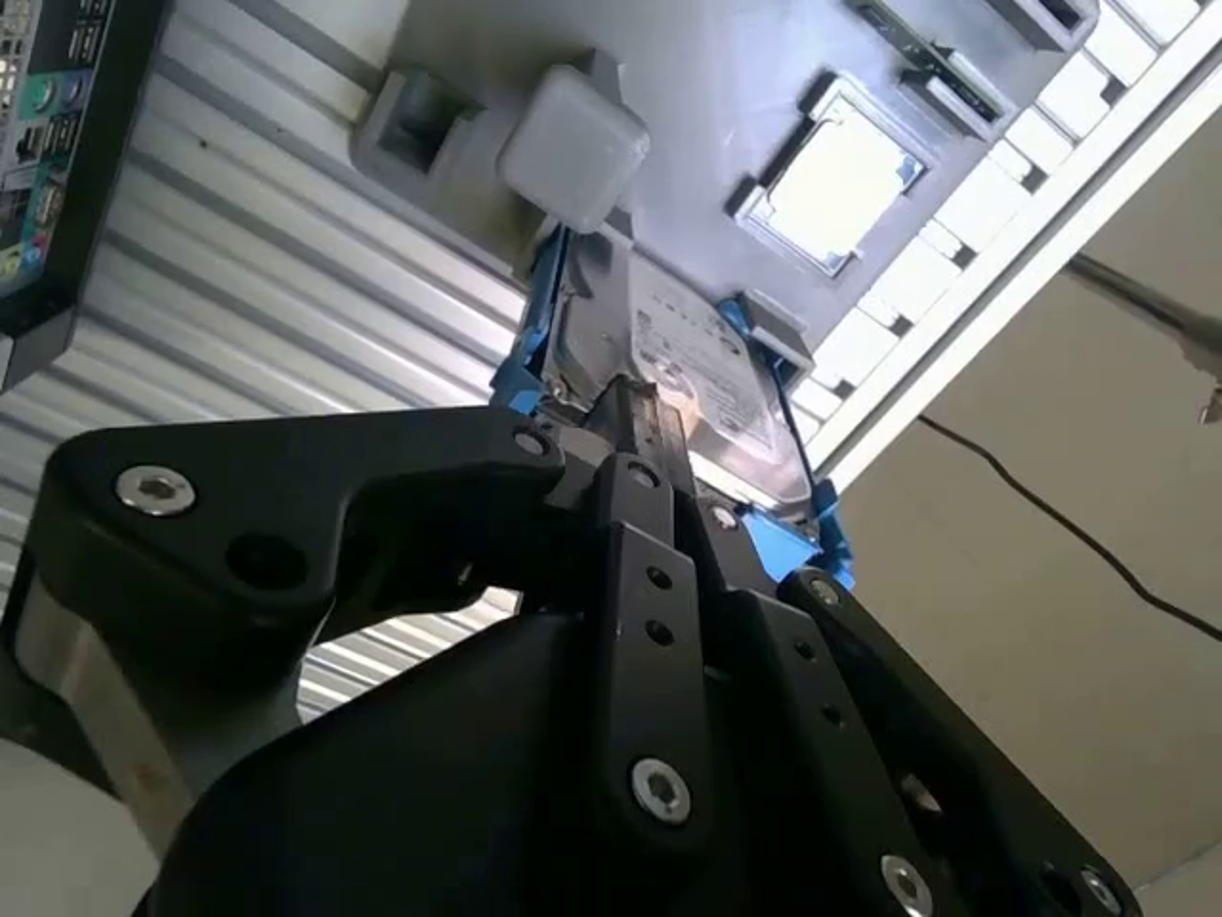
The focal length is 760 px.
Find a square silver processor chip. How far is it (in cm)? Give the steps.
Location: (850, 170)
Edges: (791, 156), (874, 227)
Span in the image = √((874 - 791)² + (227 - 156)²) = 109 px
True span ≈ 4.4 cm
Depth = focal length × true span / span in the image = 760 × 4.4 / 109 = 30.7 cm
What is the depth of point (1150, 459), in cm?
137.3
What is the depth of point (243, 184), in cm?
31.8
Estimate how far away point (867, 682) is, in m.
0.105
